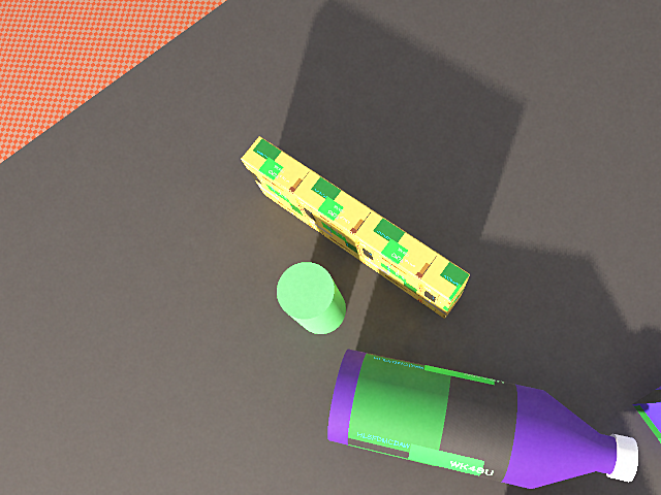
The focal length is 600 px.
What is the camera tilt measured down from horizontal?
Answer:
73 degrees
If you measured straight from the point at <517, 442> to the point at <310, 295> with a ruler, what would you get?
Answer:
174 millimeters
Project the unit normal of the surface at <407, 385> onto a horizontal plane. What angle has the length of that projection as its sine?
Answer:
28 degrees
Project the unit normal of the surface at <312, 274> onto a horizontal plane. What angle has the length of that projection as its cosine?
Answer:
90 degrees
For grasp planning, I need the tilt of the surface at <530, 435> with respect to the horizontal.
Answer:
1 degree
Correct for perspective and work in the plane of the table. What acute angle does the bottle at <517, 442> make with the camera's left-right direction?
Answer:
13 degrees
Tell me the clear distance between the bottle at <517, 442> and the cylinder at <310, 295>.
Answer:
25 millimeters
